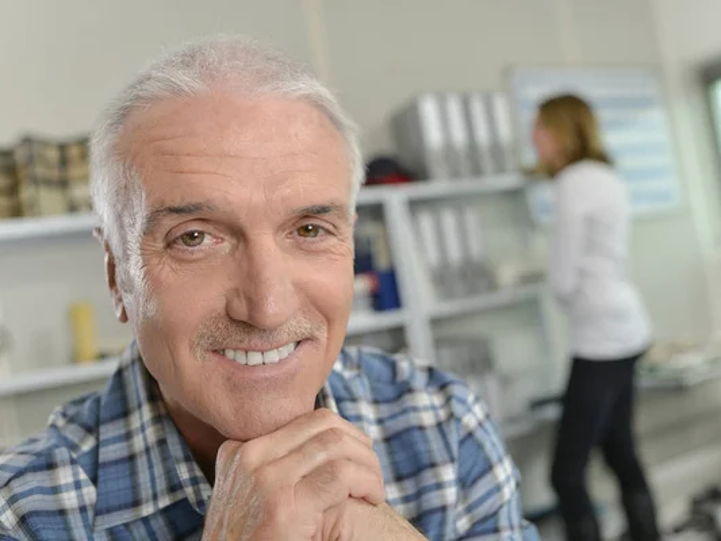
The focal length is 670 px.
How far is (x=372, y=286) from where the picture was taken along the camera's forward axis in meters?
2.68

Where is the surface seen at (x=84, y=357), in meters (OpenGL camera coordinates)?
(-0.95, -0.30, -2.33)

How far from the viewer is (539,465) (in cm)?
317

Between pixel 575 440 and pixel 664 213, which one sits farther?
pixel 664 213

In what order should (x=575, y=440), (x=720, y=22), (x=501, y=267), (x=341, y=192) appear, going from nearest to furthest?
(x=341, y=192), (x=575, y=440), (x=501, y=267), (x=720, y=22)

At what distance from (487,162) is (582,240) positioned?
29.1 inches

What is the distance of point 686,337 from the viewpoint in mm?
3372

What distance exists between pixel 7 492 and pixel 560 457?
198 cm

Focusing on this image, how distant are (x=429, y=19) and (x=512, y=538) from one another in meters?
2.86

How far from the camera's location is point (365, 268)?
2733mm

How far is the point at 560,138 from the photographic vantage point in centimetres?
247

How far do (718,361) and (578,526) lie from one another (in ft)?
3.09

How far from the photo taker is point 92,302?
2.54m

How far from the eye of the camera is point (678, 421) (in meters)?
3.61

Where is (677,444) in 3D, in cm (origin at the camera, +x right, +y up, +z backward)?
(171, -94, -359)

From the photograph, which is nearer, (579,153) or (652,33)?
(579,153)

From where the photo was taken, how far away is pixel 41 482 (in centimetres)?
81

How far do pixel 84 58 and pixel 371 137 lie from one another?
1.22 m

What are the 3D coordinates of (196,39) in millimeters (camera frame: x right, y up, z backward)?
(-202, 285, -835)

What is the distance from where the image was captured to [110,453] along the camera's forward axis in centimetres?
85

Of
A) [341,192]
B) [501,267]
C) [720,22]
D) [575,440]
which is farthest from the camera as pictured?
[720,22]

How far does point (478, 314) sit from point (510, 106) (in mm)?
1061

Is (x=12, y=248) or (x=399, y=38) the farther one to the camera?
(x=399, y=38)
